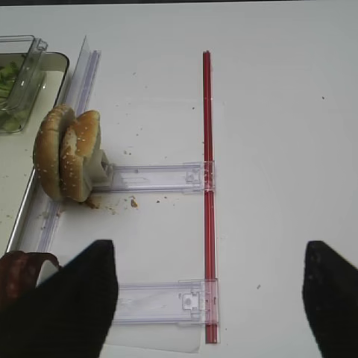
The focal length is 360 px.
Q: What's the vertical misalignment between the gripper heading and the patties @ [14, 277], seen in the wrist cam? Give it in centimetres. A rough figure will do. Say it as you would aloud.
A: down ten centimetres
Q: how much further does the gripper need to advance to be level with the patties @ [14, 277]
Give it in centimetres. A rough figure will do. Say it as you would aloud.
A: thirteen centimetres
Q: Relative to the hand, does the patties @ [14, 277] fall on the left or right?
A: left
